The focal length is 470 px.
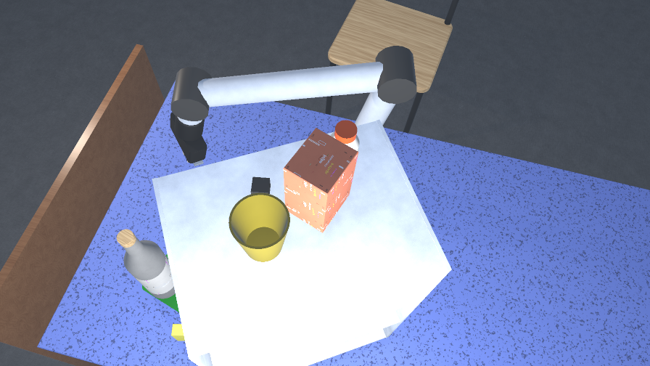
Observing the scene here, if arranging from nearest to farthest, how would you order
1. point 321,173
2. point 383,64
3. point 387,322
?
1. point 321,173
2. point 383,64
3. point 387,322

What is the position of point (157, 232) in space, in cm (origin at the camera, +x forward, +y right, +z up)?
(119.9, -42.4, -12.6)

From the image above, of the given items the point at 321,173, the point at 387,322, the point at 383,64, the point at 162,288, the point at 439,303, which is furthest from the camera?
the point at 439,303

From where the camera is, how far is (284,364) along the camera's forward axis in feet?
3.483

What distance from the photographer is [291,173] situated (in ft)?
1.890

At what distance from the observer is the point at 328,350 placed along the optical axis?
1.081 meters

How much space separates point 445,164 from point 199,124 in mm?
696

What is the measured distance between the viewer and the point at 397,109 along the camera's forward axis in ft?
7.841

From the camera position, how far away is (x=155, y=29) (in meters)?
2.555

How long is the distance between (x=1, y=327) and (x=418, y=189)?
3.443ft

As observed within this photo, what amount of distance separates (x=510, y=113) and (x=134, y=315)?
202.4 cm

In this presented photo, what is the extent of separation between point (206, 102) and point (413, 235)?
504 millimetres

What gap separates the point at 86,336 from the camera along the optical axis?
42.27 inches

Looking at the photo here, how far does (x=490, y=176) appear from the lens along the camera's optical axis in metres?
1.331

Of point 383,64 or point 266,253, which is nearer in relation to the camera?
point 266,253

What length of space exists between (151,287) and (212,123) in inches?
20.42

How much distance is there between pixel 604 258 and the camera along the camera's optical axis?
123.2 centimetres

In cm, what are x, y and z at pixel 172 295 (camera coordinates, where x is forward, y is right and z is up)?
(112.3, -36.2, -26.6)

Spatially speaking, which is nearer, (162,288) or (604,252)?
(162,288)

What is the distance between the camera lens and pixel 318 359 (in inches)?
42.17

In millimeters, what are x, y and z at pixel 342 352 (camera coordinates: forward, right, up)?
(1081, 41, -387)

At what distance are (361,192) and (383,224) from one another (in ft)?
0.193

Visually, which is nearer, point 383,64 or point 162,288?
point 383,64
